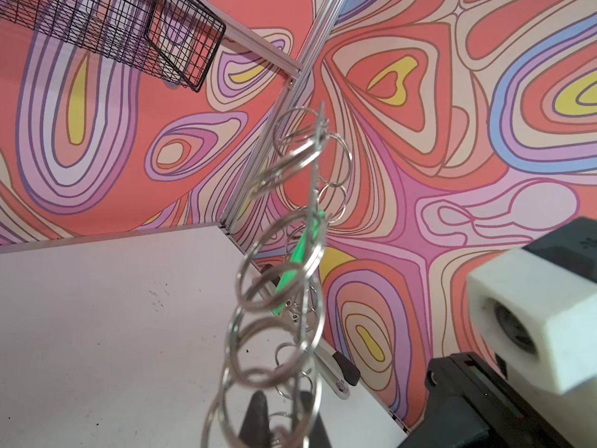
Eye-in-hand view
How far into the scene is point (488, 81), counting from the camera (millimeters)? 621 millimeters
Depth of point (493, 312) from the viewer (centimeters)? 11.5 centimeters
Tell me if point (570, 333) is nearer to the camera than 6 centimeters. No
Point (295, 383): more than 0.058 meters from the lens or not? Yes
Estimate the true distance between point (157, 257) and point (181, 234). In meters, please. 0.118 meters
